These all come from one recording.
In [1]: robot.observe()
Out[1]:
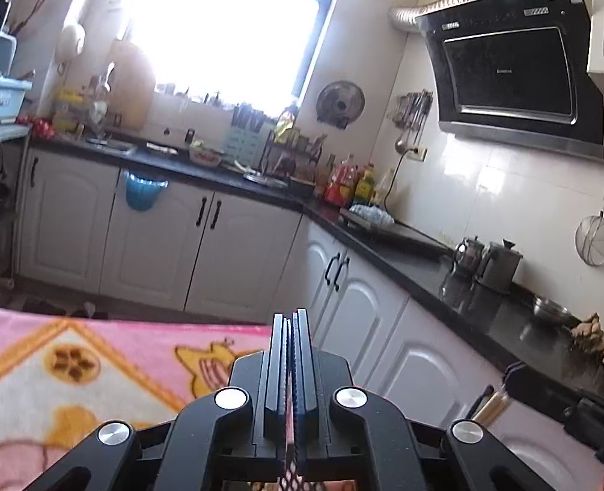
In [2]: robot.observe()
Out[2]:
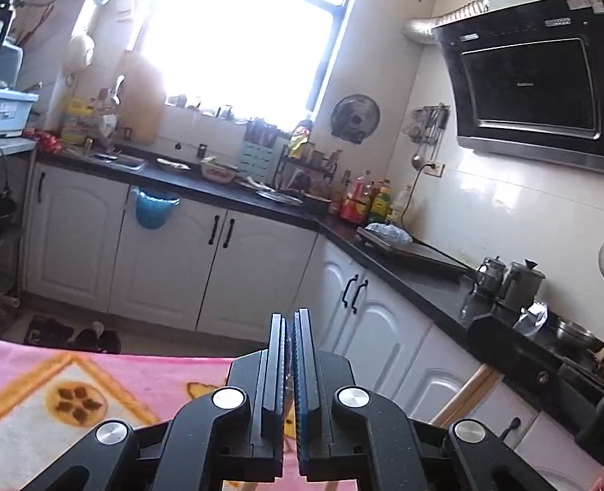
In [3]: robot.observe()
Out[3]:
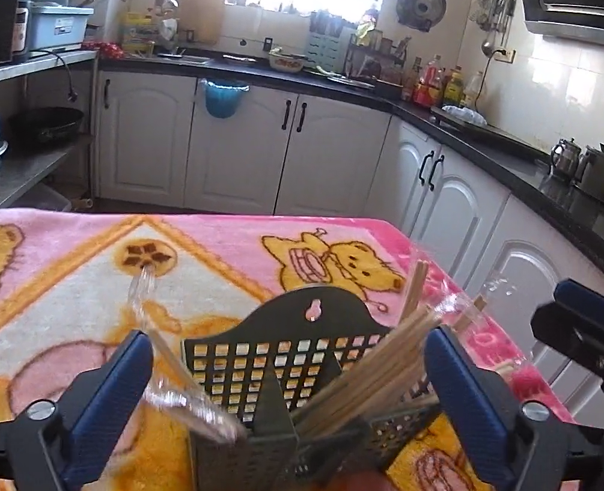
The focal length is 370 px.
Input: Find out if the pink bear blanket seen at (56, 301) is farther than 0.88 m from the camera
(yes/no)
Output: No.
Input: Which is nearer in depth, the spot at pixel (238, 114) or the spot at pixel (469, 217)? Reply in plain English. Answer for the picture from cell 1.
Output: I'd say the spot at pixel (469, 217).
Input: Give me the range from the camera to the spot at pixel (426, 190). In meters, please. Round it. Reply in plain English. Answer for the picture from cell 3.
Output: About 1.2 m from the camera.
